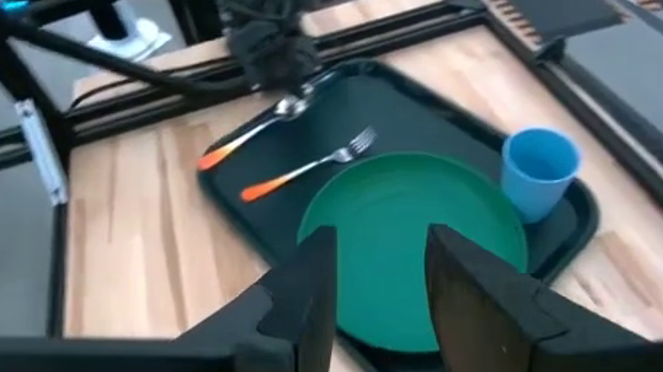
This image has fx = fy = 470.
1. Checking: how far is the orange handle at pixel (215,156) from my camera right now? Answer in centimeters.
70.1 cm.
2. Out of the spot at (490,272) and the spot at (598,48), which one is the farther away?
The spot at (598,48).
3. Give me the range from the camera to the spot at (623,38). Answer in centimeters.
206.4 cm.
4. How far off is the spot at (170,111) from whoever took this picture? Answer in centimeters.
76.9 cm.
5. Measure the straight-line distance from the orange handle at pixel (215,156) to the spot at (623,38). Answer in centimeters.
211.6 cm.
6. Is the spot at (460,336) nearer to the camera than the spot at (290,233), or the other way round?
The spot at (460,336).
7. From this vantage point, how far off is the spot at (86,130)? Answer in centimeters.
75.8 cm.
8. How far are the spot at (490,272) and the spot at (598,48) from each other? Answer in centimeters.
235.9 cm.
